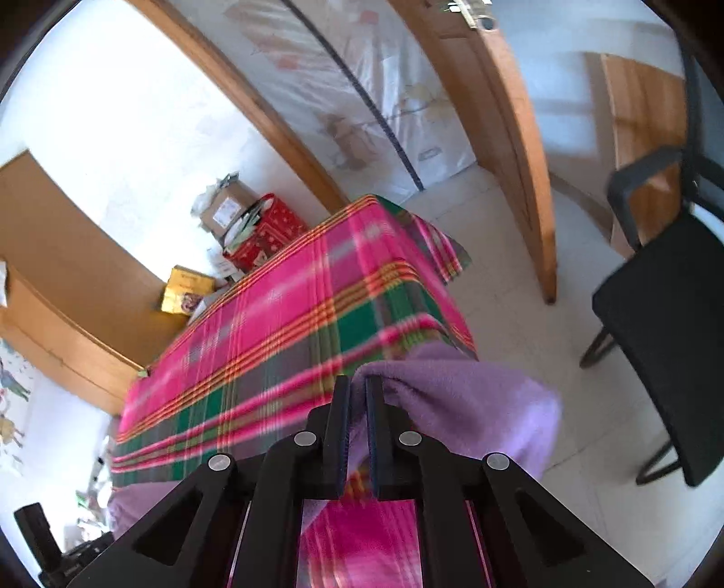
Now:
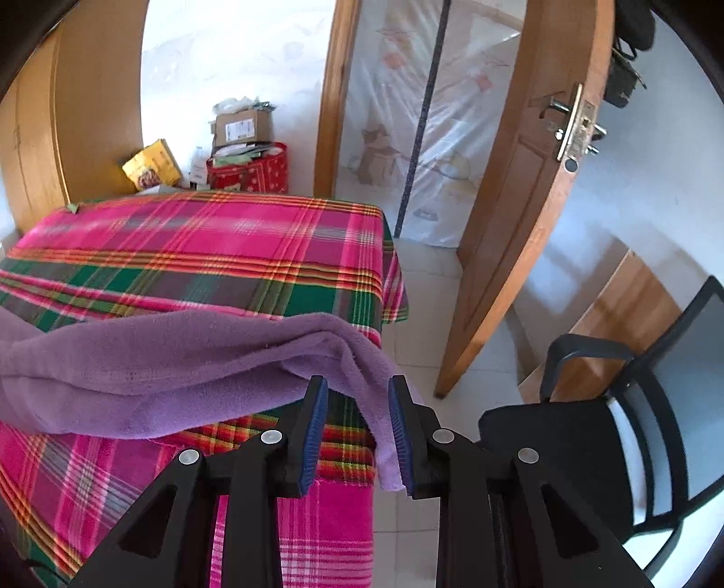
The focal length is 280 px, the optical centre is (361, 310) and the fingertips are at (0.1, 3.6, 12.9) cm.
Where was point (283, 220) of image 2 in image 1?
[301, 267]
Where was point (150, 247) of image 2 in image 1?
[218, 364]
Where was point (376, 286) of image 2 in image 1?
[403, 271]
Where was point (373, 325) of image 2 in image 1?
[418, 310]
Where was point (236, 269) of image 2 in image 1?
[288, 338]
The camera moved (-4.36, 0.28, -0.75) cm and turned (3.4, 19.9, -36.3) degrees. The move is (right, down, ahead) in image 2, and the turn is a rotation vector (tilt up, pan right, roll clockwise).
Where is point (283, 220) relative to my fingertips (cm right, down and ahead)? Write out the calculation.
Same point in image 1: (301, 267)
Lens distortion: too large to triangulate
Depth by eye: about 29.0 cm
Right of the camera: about -8.6 cm
Down from the camera: about -10.0 cm
Offset = (right, down, depth) - fingertips = (-8.6, -10.0, 29.0) - (0.1, 3.6, 12.9) = (-8.7, -13.6, 16.1) cm
Between the fingers? no
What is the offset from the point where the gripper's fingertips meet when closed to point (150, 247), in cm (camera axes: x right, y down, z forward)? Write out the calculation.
Same point in image 1: (218, 364)
Lens distortion: too large to triangulate
Depth by eye: about 23.1 cm
Right of the camera: about -22.6 cm
Down from the camera: about -6.8 cm
Offset = (right, down, depth) - fingertips = (-22.6, -6.8, 23.1) - (0.1, 3.6, 12.9) = (-22.7, -10.4, 10.2) cm
Between the fingers? no
